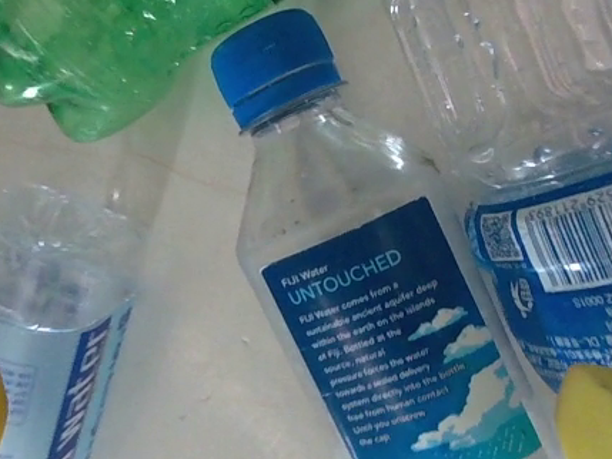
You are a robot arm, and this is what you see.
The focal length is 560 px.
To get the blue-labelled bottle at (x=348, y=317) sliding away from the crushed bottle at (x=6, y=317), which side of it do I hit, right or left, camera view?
left
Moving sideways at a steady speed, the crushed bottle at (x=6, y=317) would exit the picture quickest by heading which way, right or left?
left
